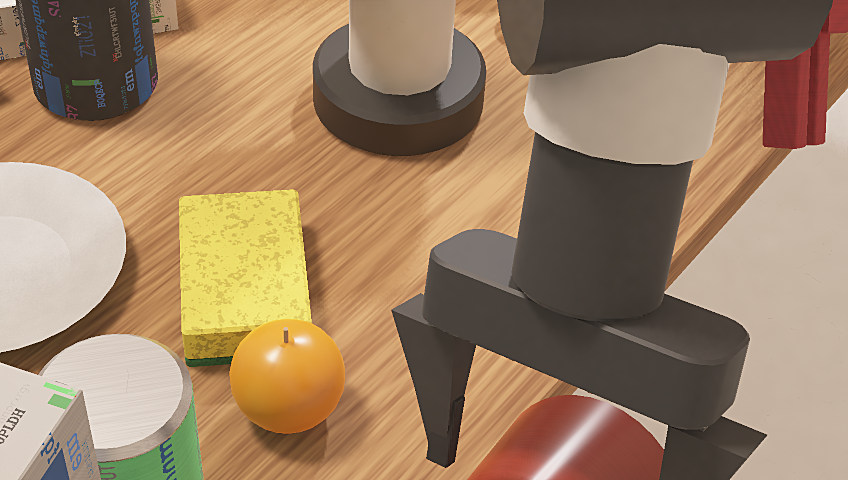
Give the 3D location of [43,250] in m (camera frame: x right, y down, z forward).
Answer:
(-0.228, 0.006, 0.857)

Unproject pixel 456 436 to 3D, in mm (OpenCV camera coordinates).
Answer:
(14, 82, 596)

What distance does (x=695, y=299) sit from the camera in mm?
1919

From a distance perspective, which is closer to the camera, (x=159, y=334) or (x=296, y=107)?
(x=159, y=334)

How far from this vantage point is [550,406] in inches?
24.06

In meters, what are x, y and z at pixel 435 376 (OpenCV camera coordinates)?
(0.005, 0.056, 0.583)

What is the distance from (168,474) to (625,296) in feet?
0.839

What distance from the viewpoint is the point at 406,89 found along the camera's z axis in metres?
0.920

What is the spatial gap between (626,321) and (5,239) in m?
0.474

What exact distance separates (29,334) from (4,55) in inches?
10.54

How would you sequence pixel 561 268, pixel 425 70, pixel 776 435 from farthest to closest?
pixel 776 435, pixel 425 70, pixel 561 268

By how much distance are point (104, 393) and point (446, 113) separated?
34.5cm

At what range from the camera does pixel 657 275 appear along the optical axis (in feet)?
1.692

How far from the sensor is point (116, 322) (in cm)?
82.5

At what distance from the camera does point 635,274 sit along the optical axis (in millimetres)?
508

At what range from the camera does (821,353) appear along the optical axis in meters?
1.862

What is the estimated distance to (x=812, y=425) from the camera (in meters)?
1.779

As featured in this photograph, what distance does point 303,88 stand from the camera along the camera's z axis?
97.8 centimetres

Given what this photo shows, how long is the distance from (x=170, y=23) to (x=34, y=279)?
0.822ft

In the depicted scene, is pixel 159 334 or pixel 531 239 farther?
pixel 159 334

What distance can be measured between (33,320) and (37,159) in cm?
14.7

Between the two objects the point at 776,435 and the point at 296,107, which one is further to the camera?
the point at 776,435

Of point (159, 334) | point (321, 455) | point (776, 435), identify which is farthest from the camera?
point (776, 435)
